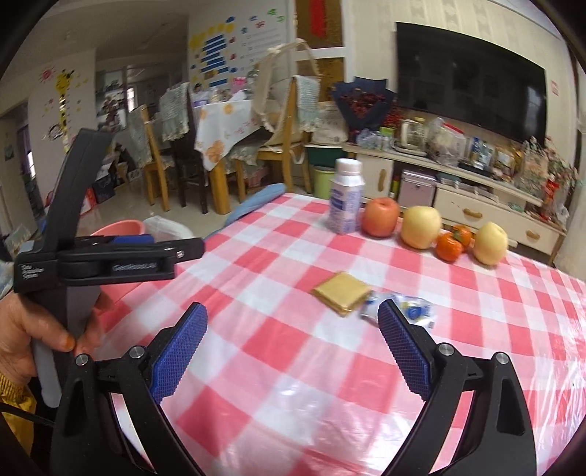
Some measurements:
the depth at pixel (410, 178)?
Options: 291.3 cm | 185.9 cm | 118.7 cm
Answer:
118.7 cm
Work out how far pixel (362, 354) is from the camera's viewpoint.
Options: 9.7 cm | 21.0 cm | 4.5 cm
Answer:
21.0 cm
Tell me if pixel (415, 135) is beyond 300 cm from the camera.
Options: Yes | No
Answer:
No
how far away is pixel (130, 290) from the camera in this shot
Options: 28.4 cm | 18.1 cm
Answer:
28.4 cm
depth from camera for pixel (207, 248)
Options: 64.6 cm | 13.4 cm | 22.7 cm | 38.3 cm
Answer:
38.3 cm
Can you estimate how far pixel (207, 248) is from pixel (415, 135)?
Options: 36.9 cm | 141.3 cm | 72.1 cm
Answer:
141.3 cm
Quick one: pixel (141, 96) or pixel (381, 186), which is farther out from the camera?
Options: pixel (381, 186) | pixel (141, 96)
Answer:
pixel (141, 96)
